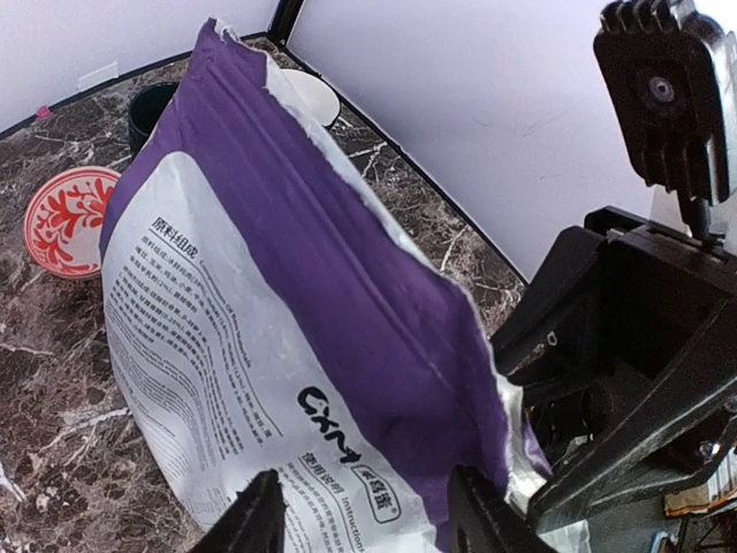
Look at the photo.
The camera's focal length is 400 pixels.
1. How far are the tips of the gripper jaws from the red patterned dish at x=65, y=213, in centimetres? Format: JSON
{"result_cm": 37.5}
